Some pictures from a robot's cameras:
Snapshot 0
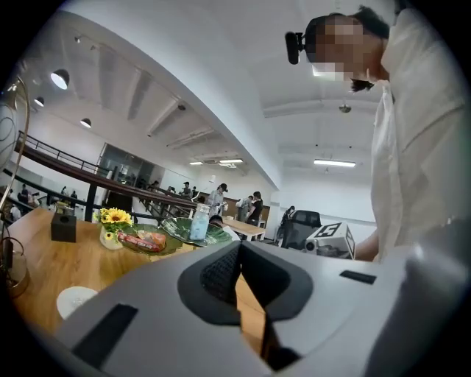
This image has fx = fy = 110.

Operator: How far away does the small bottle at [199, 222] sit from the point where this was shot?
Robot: Approx. 25cm.
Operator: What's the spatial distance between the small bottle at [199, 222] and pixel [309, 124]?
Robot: Approx. 332cm.
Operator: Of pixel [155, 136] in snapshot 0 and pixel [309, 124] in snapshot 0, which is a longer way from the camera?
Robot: Pixel [155, 136] in snapshot 0.
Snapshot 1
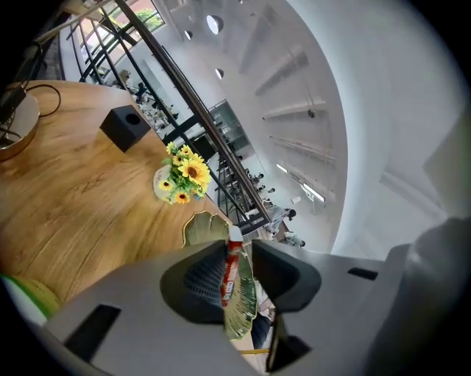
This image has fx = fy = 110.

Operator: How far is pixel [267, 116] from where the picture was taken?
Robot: Approx. 460cm.
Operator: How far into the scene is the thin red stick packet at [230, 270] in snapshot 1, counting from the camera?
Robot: Approx. 10cm.
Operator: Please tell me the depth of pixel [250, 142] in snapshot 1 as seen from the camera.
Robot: Approx. 576cm.
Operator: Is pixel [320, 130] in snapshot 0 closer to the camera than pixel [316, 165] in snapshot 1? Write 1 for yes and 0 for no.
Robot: 1
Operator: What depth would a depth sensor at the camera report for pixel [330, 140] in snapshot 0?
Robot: Approx. 250cm.
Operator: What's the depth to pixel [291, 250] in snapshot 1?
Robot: Approx. 7cm.
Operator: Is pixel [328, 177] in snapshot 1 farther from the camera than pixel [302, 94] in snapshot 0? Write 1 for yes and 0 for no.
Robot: 1
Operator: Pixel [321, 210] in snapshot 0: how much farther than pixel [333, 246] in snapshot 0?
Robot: Approx. 335cm.
